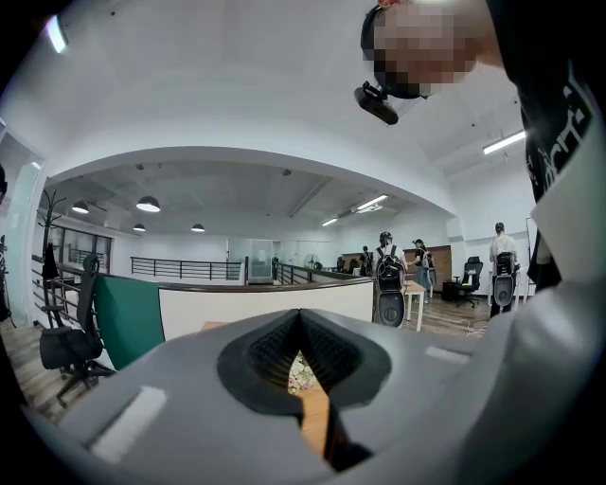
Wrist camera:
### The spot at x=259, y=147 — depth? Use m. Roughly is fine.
1.1

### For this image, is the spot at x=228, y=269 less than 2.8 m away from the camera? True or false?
false

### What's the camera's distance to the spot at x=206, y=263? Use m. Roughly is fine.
5.9

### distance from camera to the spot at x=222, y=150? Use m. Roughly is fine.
1.0

